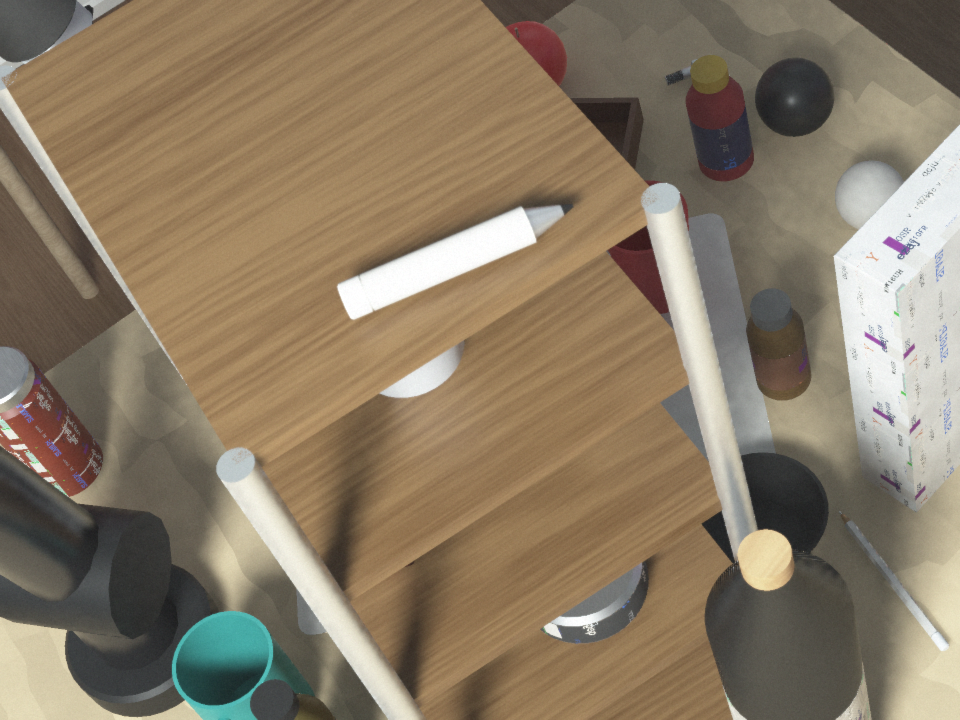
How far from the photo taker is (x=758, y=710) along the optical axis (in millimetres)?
1127

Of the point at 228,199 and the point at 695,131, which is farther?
the point at 695,131

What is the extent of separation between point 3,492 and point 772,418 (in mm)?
592

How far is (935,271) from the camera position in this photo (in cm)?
117.0

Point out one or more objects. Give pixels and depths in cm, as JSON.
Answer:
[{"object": "bottle", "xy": [718, 121], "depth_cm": 152.1}, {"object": "pencil", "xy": [895, 584], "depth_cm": 134.2}]

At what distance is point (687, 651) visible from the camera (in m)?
1.203

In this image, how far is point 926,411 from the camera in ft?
4.212

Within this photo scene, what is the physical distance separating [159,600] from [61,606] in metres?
0.080

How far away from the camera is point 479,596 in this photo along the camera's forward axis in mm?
1090

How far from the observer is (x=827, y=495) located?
1.401m

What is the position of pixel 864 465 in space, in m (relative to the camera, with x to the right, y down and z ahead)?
(0.285, 0.078, 1.383)

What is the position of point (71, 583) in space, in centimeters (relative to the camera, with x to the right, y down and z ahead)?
(-28.3, 15.5, 129.3)

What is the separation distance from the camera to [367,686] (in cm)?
101.8

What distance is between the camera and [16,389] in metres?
1.445

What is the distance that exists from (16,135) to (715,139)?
1.685 metres

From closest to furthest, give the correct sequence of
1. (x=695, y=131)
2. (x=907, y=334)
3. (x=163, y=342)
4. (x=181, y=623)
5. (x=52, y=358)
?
(x=163, y=342) → (x=907, y=334) → (x=181, y=623) → (x=695, y=131) → (x=52, y=358)

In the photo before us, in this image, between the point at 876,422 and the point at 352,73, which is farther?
the point at 876,422

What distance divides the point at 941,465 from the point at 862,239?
260 mm
